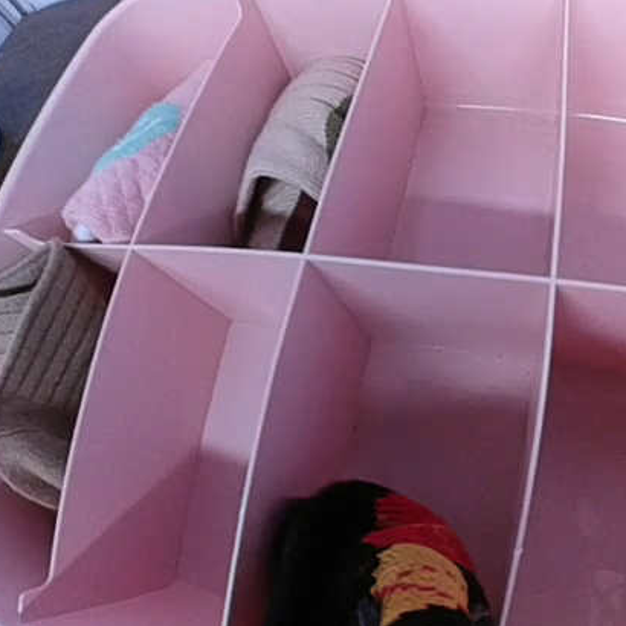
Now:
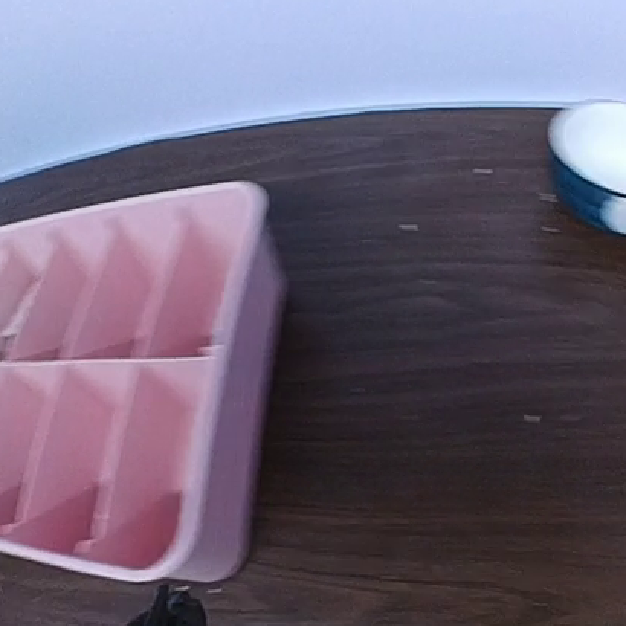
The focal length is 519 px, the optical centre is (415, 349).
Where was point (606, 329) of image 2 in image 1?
out of view
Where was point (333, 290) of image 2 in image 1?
out of view
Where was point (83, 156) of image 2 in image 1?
out of view
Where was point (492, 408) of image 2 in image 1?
out of view
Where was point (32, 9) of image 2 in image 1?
out of view
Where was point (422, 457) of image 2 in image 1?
out of view
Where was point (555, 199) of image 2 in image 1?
out of view
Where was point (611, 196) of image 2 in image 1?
out of view
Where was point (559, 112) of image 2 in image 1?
out of view
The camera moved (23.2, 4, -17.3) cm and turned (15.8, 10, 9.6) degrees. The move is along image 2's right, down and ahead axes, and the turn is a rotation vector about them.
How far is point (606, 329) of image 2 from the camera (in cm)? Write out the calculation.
In image 1: out of view, so can't triangulate
Estimated depth ≈ 32.5 cm
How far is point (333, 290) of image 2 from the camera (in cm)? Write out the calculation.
In image 1: out of view, so can't triangulate
Estimated depth ≈ 35.9 cm
